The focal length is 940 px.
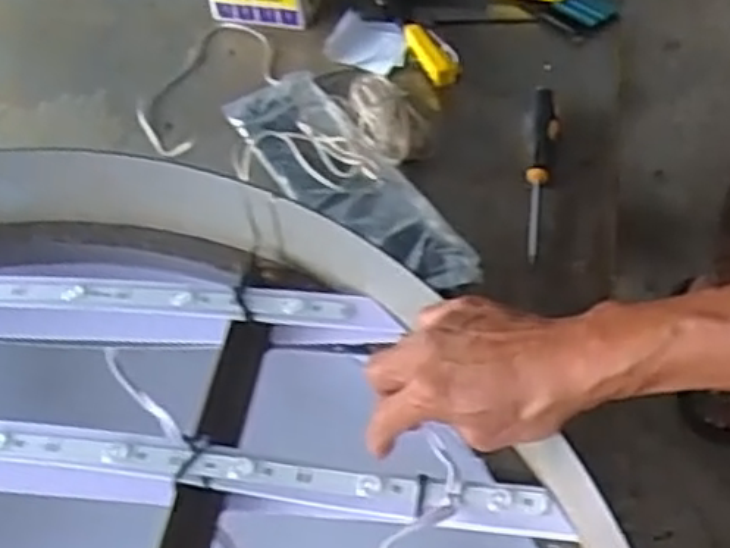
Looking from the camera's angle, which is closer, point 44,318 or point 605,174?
point 44,318

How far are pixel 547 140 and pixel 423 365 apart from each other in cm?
40.3

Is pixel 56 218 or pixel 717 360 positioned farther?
pixel 56 218

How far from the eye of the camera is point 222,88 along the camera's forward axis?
3.192 ft

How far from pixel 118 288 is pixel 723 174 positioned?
1689mm

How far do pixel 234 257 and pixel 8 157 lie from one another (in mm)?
185

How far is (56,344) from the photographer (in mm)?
685

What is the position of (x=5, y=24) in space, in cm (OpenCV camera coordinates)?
(-42.1, -29.2, 108.0)

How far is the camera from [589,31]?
3.210ft

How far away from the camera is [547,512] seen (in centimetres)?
55.4

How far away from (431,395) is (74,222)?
38.1 centimetres

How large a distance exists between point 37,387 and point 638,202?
1362 millimetres

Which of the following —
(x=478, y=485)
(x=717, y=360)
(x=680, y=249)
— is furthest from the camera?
(x=680, y=249)

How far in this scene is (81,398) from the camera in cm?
68.1

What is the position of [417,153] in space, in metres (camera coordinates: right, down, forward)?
(0.049, -0.112, 0.866)

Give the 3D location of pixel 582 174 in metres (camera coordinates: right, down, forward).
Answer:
(0.198, -0.091, 0.846)

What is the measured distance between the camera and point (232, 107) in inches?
36.91

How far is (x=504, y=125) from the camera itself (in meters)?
0.91

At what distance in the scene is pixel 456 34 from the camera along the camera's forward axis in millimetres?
995

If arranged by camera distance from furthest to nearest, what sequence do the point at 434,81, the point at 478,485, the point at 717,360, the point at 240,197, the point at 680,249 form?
1. the point at 680,249
2. the point at 434,81
3. the point at 240,197
4. the point at 478,485
5. the point at 717,360

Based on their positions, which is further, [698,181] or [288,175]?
[698,181]

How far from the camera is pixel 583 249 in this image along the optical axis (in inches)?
31.09

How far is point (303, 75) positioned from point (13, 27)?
0.37m
